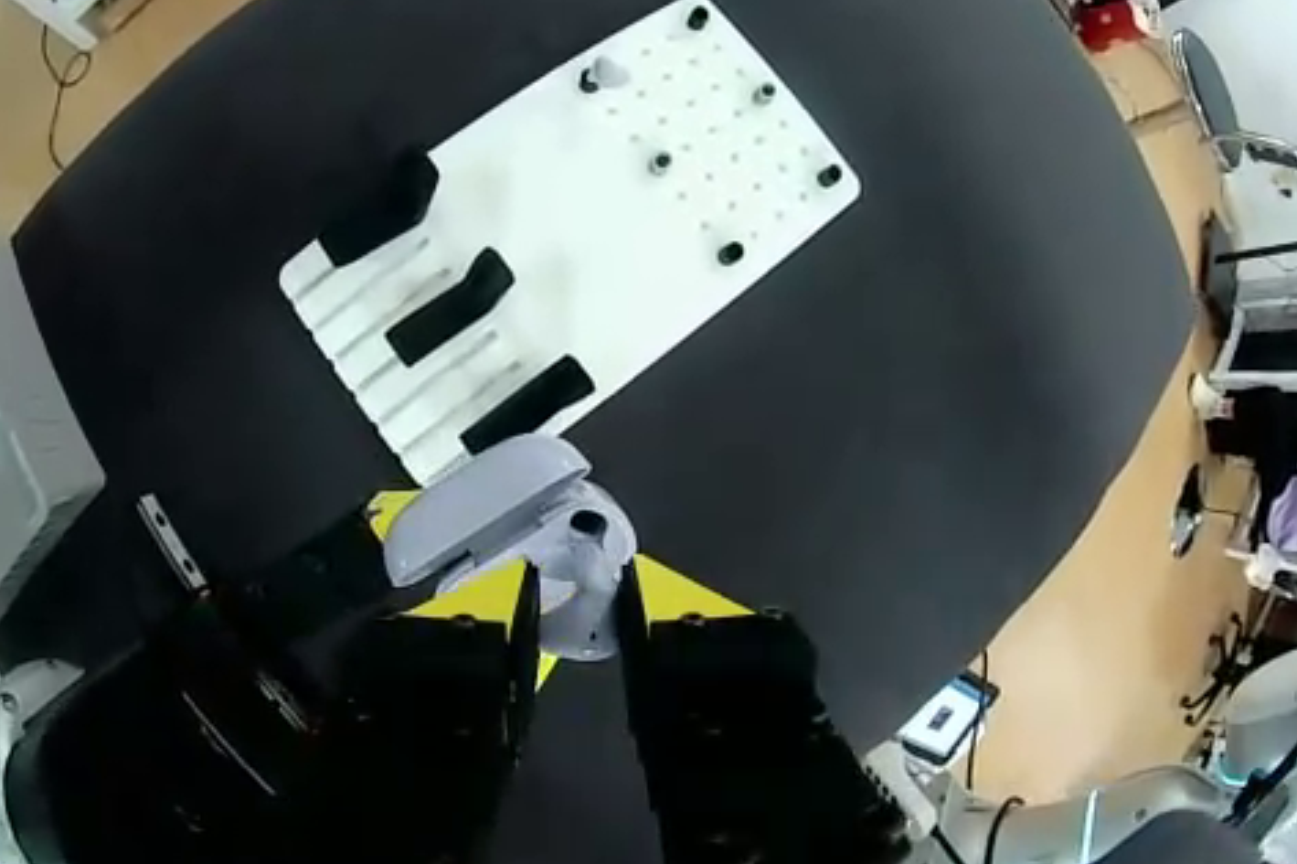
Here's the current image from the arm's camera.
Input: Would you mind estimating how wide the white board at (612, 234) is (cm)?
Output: 15.7 cm
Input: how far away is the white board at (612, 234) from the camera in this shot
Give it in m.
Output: 0.294 m
